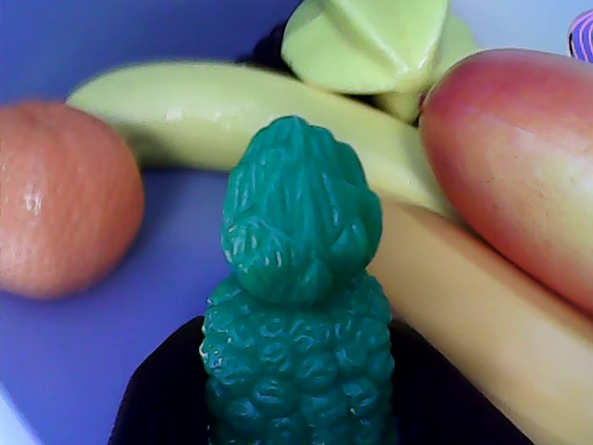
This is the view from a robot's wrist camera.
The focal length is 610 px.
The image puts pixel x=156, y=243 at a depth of 7.2 in.
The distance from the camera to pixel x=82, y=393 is 5.8 in.
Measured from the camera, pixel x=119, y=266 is 6.8 in away.
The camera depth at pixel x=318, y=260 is 3.9 in.
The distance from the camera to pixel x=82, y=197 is 5.5 in.
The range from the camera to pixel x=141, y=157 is 8.1 in.
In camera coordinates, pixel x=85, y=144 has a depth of 5.7 in.
